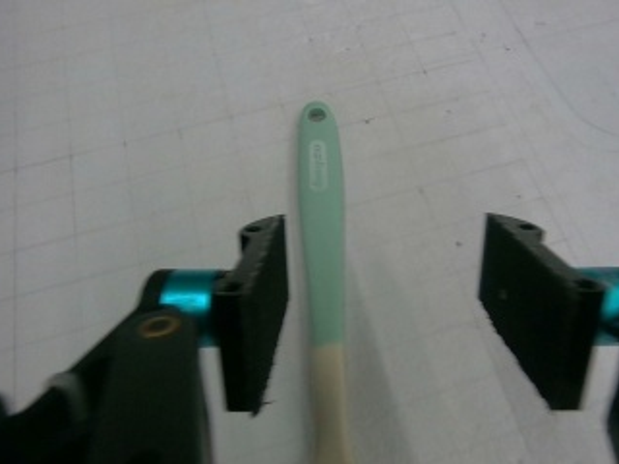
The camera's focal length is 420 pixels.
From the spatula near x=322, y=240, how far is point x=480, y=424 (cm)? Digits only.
8.4
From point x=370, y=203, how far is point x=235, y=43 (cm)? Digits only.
10.8
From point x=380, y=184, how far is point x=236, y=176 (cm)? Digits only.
6.0
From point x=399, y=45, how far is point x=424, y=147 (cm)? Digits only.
6.0
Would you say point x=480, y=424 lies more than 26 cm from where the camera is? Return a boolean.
false
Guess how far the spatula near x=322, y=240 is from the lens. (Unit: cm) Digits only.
16.1
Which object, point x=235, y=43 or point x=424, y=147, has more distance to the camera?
point x=235, y=43
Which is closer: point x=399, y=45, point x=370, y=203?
point x=370, y=203
